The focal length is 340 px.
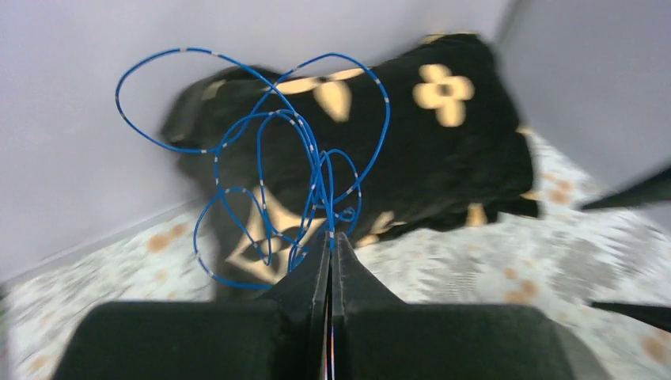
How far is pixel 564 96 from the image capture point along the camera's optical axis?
0.806 meters

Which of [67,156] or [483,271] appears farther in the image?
[483,271]

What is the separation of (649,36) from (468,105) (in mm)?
404

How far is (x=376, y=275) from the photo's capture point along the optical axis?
610 mm

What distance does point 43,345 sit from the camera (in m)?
0.520

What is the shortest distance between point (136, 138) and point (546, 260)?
0.752 m

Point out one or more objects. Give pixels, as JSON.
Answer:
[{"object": "thin blue cables", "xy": [319, 177]}]

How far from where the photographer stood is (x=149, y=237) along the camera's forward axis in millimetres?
631

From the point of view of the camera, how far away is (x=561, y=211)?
2.315 ft

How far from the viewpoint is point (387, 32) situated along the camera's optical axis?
66.4 centimetres

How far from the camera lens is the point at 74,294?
566 millimetres

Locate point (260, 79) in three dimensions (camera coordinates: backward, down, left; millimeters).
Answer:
(-523, -176, 118)

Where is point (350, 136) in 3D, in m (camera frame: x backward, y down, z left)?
(-0.498, -0.083, -0.020)

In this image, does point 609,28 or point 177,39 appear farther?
point 609,28

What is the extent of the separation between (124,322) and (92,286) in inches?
27.09

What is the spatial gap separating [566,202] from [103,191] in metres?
0.897

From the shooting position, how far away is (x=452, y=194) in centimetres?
60.7

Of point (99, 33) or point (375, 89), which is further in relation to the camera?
point (375, 89)
